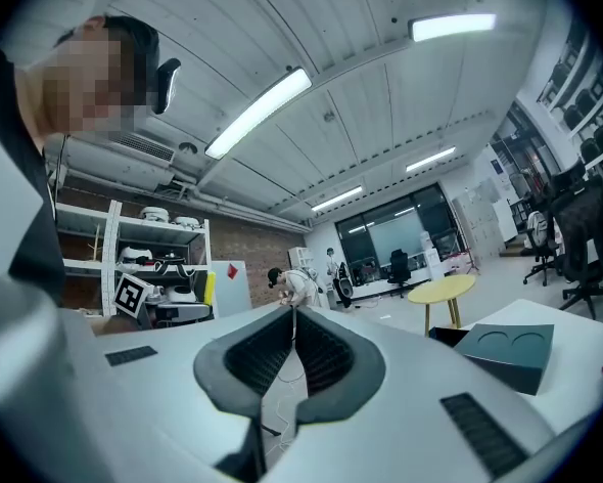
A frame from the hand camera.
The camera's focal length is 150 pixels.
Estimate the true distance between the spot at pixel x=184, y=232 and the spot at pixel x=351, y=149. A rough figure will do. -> 282 centimetres
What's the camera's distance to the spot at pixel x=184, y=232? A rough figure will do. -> 149 centimetres
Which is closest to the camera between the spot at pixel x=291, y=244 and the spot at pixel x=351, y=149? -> the spot at pixel x=351, y=149
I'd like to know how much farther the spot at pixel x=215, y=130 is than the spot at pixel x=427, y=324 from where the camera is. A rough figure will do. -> 35 centimetres
